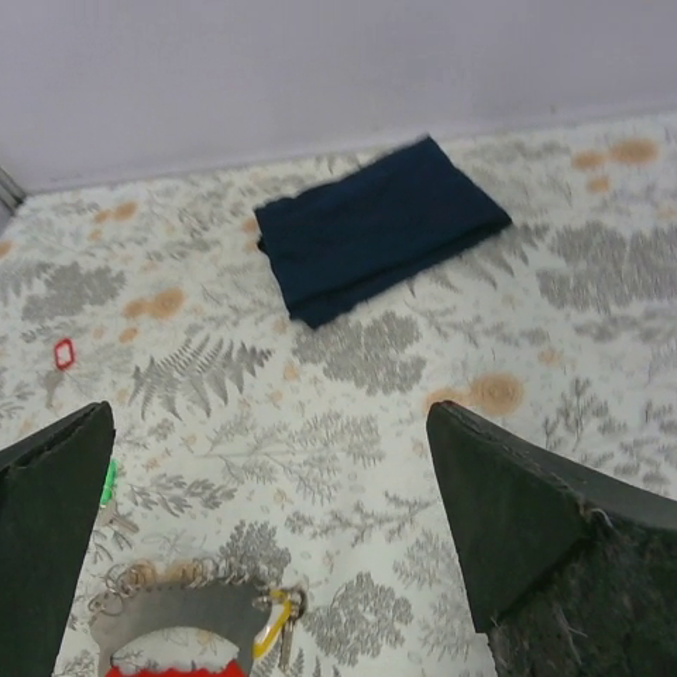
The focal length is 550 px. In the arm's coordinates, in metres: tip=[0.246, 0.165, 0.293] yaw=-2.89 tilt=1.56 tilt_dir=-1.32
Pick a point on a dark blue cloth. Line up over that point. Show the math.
Dark blue cloth: at (343, 240)
Spot straight below the gripper: (422, 633)
Error right in the picture: about -0.016 m
Error up in the picture: about 0.356 m
Picture right, in the arm's axes = (cos(yaw), sin(yaw)) = (cos(-2.89), sin(-2.89)) = (-0.969, -0.249)
Picture up, in the arm's axes = (-sin(yaw), cos(yaw)) = (0.249, -0.969)
Move = error right * picture right + error up * picture up = -0.016 * (-0.969, -0.249) + 0.356 * (0.249, -0.969) = (0.104, -0.341) m
Target = tip + move = (0.246, 0.165) + (0.104, -0.341) = (0.350, -0.176) m
Distance to move = sqrt(0.104^2 + (-0.341)^2) = 0.357 m
Lined up to begin with (within 0.02 m)? 0.357 >= 0.02, so no
